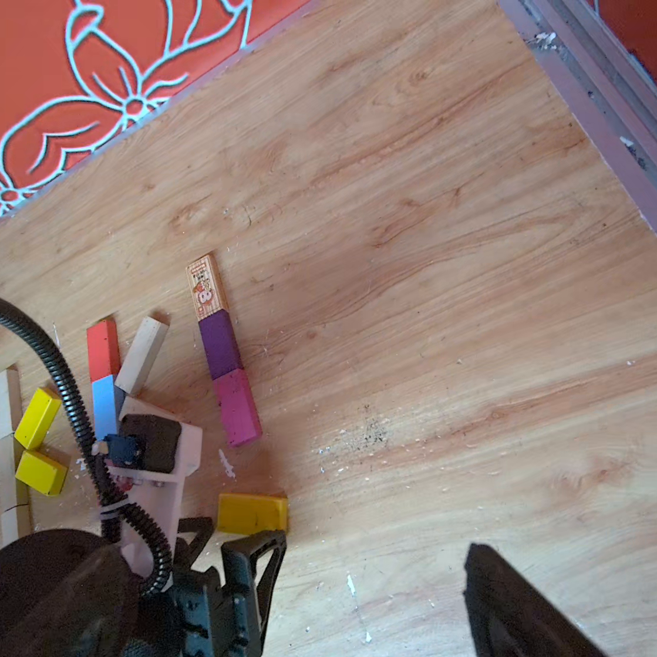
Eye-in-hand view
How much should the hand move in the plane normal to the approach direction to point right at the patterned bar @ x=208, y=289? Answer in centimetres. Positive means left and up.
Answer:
(9.1, -4.5)
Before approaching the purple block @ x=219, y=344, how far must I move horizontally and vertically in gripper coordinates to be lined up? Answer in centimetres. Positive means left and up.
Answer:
(7.5, -8.3)
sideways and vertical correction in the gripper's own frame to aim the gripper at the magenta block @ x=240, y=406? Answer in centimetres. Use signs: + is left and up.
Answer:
(5.2, -12.0)
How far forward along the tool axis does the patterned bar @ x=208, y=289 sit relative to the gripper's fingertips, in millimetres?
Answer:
318
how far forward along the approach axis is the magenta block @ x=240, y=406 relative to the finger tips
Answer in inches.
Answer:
9.2
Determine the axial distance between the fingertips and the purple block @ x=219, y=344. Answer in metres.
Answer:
0.277
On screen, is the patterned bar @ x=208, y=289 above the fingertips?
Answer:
yes
